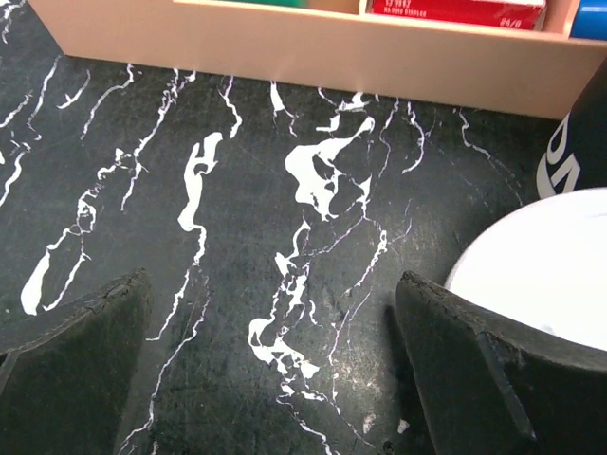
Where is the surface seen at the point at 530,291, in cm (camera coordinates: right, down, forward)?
(7.2, 2.0, 13.3)

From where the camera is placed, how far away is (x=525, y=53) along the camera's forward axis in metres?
0.169

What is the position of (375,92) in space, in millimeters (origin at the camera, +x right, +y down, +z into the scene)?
(35, -66, 204)

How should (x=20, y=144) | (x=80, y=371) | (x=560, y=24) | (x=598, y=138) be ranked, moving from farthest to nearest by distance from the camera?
(x=20, y=144)
(x=560, y=24)
(x=598, y=138)
(x=80, y=371)

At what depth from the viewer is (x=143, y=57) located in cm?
21.1

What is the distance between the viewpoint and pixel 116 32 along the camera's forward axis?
199 mm

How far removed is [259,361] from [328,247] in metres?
0.053

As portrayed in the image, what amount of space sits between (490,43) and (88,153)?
186 millimetres

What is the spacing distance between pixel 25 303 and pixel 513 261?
0.614ft

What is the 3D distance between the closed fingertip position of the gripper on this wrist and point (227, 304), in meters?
0.027

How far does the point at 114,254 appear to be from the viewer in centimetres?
17.2

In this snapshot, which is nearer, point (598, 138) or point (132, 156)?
point (598, 138)

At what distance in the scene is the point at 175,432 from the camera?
0.471ft

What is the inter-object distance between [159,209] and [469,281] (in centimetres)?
12.9

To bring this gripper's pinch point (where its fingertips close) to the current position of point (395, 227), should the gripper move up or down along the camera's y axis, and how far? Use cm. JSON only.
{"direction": "up", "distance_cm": 1.9}

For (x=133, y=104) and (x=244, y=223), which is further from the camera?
(x=133, y=104)

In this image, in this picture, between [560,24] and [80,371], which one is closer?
[80,371]

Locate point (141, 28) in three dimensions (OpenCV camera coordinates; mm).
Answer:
(-78, -96, 194)

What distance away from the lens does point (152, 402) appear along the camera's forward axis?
0.484 feet

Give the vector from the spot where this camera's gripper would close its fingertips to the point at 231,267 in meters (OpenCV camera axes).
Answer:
(-0.019, -0.002, 0.020)

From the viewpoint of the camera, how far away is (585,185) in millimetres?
145

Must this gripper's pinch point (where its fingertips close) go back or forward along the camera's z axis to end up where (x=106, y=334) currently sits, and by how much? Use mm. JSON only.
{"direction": "back", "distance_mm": 41}

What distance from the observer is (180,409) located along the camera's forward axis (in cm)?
14.7

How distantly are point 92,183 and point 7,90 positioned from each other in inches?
3.34

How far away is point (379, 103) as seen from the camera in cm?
20.3

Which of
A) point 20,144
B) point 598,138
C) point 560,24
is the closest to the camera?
point 598,138

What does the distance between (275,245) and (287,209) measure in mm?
17
